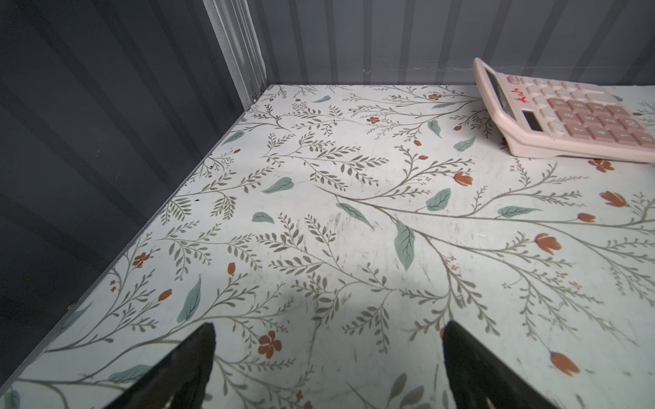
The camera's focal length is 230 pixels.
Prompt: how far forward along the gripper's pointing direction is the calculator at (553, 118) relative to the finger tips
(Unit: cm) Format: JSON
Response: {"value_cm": 16}

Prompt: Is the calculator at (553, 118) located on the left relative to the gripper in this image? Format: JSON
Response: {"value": false}

